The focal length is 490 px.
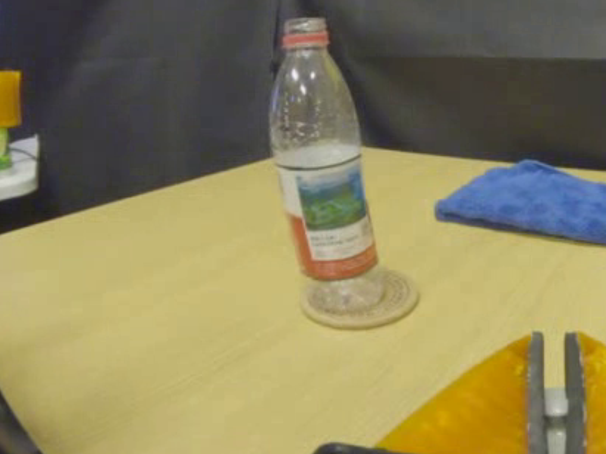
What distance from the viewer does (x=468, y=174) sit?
70.8 centimetres

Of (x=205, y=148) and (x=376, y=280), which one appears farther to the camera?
(x=205, y=148)

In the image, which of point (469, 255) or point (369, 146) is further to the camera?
point (369, 146)

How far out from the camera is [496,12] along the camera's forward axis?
0.666 metres

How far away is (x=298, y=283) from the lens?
435 millimetres

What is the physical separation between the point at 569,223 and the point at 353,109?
0.894 ft

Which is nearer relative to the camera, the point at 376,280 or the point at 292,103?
the point at 292,103

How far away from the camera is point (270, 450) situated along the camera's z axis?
0.781 ft

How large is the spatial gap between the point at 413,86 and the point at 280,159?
2.022ft

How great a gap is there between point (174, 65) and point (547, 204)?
952 mm

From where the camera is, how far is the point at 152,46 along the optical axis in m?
1.120

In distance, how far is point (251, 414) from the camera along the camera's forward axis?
0.269m

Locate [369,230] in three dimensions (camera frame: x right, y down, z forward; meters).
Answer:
(0.049, 0.002, 0.353)

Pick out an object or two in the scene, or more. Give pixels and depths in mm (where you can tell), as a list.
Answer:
- water bottle [322,190]
- round coaster [360,302]: 367 mm

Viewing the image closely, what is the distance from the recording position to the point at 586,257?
38.1 cm

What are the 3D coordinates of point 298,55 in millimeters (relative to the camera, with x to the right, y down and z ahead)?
(-10, -124, 305)

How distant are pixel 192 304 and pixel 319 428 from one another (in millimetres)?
197

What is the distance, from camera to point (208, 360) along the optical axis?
1.086 ft
